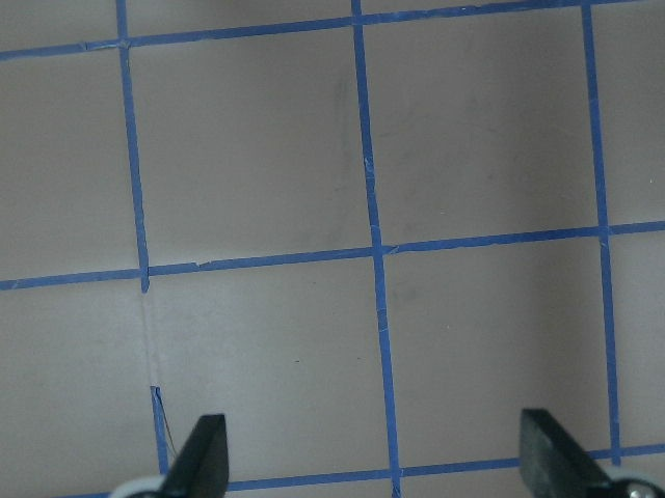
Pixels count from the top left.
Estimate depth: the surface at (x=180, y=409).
514mm
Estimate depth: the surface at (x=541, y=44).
498mm
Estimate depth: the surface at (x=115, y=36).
498mm
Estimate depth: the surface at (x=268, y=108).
501mm
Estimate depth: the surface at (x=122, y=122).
502mm
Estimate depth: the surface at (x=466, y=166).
503mm
